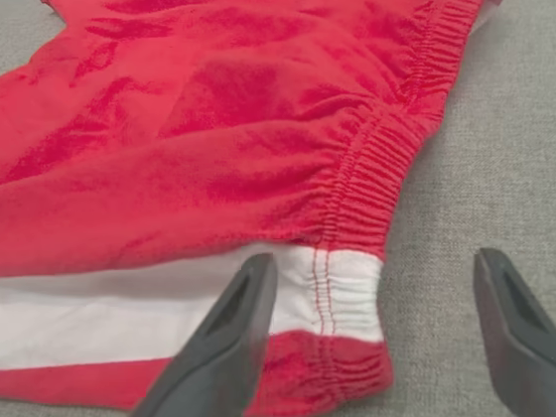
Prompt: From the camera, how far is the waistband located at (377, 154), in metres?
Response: 0.131

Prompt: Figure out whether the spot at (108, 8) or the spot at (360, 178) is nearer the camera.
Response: spot at (360, 178)

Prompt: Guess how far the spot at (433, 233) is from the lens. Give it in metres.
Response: 0.143

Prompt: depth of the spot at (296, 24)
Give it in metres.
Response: 0.210

